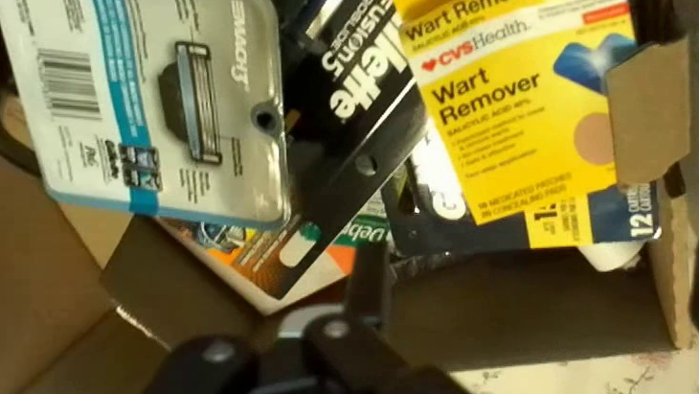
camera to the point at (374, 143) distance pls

roughly 282mm

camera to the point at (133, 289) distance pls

roughly 367mm

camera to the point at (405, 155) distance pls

roughly 282mm

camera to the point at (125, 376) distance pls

roughly 456mm

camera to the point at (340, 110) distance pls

roughly 278mm

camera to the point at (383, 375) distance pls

roughly 103mm

